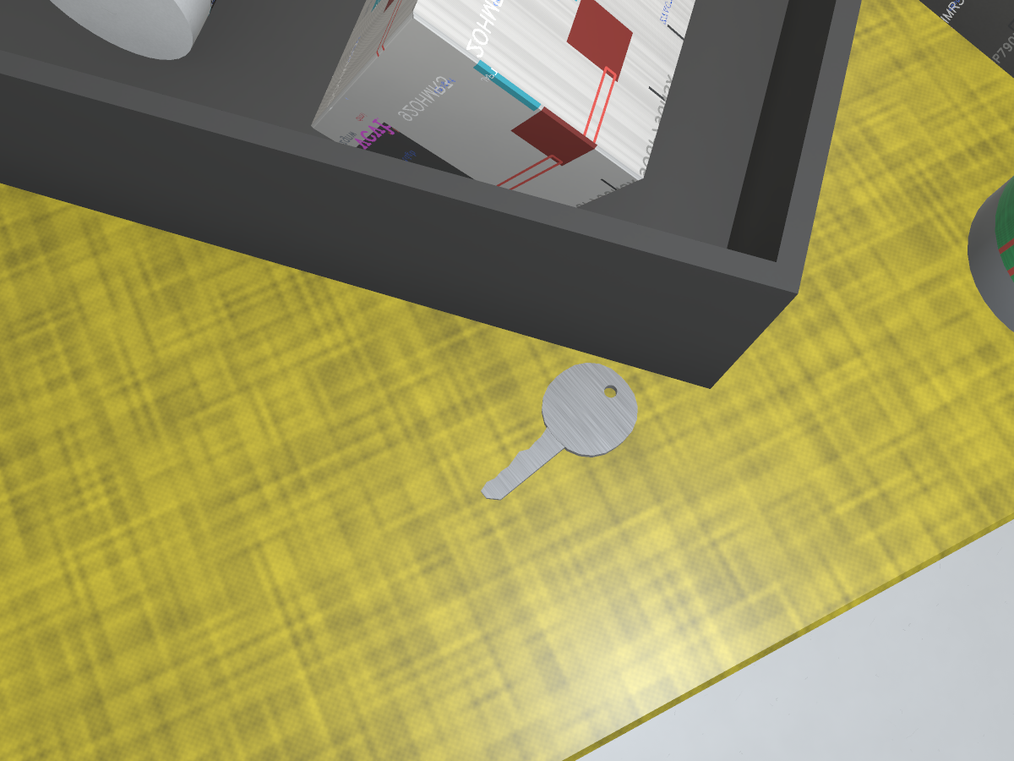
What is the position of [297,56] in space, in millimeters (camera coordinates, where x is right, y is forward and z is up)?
(-73, 269, 114)

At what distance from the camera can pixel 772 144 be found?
0.218m

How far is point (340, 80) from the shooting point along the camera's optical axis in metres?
0.206

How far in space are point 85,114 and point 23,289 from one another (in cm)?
8.6

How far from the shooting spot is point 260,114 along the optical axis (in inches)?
10.33

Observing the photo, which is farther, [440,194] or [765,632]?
[765,632]

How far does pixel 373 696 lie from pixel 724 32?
247 millimetres

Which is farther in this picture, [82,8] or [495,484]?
[82,8]

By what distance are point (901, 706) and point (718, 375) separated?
820 millimetres

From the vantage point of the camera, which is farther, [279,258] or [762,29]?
[762,29]

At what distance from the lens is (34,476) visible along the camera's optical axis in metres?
0.230

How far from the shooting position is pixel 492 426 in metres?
0.234

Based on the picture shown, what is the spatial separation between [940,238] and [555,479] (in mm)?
151

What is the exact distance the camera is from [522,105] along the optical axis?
0.584ft

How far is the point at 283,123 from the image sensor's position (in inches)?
10.29

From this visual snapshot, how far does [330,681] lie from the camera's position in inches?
8.41

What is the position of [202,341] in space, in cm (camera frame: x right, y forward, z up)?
(-9.6, 24.2, 1.2)
